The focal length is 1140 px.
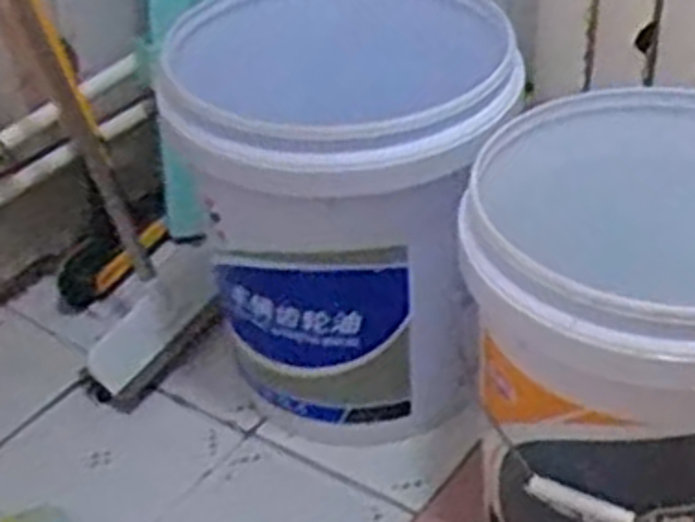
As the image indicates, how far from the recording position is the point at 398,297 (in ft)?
3.31

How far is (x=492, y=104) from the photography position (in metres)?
0.94

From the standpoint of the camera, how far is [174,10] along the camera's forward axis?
1332mm

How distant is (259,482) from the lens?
43.80 inches

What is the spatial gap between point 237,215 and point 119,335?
0.33 metres

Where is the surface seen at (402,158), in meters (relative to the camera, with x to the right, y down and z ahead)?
(0.043, -0.081, 0.904)

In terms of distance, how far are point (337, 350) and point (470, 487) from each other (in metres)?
0.18

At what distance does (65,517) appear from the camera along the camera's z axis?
1.04m

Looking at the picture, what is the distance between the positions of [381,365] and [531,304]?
1.043 ft

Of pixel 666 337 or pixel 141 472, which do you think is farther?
pixel 141 472

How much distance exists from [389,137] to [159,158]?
570 millimetres

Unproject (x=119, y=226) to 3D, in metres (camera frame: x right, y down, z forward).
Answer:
(-0.265, -0.040, 1.372)

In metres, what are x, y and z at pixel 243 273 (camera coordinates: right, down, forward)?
(-0.091, 0.011, 1.024)

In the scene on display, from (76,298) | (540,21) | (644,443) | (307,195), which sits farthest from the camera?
(76,298)

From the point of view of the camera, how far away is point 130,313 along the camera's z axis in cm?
125.9

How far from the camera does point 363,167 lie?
0.91m

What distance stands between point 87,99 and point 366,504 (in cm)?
55.5

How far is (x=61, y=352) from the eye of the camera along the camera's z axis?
1269 millimetres

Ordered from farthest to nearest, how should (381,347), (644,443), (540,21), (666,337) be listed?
(540,21), (381,347), (644,443), (666,337)

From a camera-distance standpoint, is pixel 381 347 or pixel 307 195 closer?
pixel 307 195

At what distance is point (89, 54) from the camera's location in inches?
57.02

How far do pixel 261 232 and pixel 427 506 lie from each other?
300 mm
